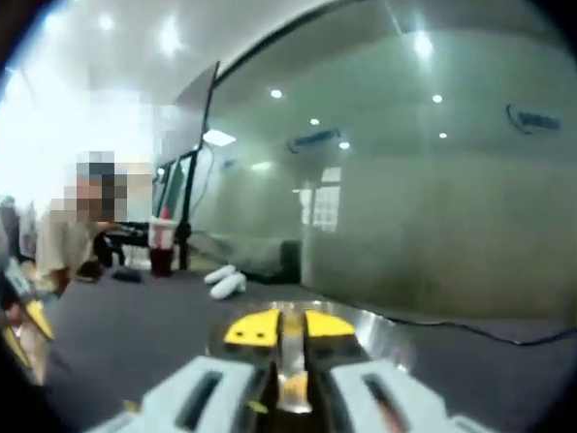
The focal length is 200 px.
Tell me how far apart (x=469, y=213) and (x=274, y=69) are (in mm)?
1186

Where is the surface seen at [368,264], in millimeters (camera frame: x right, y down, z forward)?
(235, 142, 553)

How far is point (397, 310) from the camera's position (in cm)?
45.5

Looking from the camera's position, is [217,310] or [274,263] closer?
[217,310]

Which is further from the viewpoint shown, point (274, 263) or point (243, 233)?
point (243, 233)

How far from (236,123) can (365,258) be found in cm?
108.7

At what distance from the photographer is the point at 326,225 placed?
671 millimetres

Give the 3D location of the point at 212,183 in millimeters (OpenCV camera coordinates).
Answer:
(-506, -221, 1289)

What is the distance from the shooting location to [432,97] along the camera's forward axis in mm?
419

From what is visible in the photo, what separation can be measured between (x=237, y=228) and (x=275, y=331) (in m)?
1.000

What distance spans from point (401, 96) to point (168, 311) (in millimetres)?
854

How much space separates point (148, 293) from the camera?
15.52 inches

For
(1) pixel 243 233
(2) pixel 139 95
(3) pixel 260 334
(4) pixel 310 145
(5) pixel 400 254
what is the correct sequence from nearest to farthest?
(3) pixel 260 334 < (5) pixel 400 254 < (4) pixel 310 145 < (1) pixel 243 233 < (2) pixel 139 95

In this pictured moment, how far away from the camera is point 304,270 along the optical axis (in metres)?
0.727

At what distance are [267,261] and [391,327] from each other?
69.8 centimetres

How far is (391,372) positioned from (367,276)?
56.1cm

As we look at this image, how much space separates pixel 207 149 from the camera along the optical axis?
1429 mm

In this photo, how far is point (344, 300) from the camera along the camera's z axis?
1.874 feet

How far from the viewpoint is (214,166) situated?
1.302 m

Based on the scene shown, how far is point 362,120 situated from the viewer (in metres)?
0.595

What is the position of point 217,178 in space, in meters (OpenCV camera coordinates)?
(-0.457, -0.245, 1.249)

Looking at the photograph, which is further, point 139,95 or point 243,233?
point 139,95

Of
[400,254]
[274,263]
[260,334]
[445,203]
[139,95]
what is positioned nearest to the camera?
[260,334]
